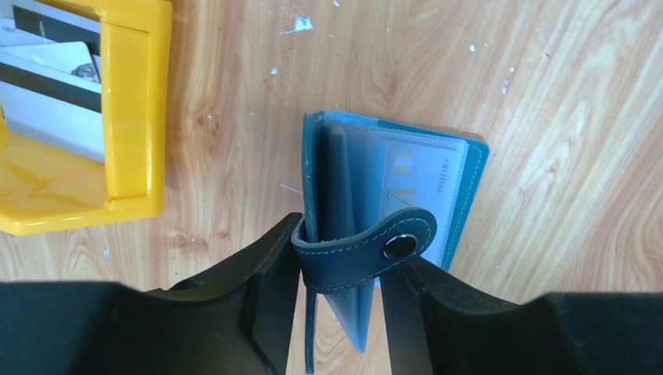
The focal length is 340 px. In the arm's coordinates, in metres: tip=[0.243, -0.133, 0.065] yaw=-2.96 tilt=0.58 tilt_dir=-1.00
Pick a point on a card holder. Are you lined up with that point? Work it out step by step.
Card holder: at (392, 172)
Where the gripper would land: (335, 232)
Error right in the picture ≈ 0.019 m
Error up in the picture ≈ 0.016 m
Picture right, in the arm's axes = (cos(yaw), sin(yaw)) = (cos(-2.96), sin(-2.96)) = (-0.984, -0.181)
Picture up, in the arm's axes = (-sin(yaw), cos(yaw)) = (0.181, -0.984)
Move = error right × picture right + error up × picture up = 0.019 × (-0.984, -0.181) + 0.016 × (0.181, -0.984) = (-0.016, -0.019) m
Target = tip + move = (0.243, -0.133) + (-0.016, -0.019) = (0.227, -0.152) m
Distance to move = √((-0.016)² + (-0.019)²) = 0.025 m
Lined up (within 0.02 m)? 0.025 ≥ 0.02, so no
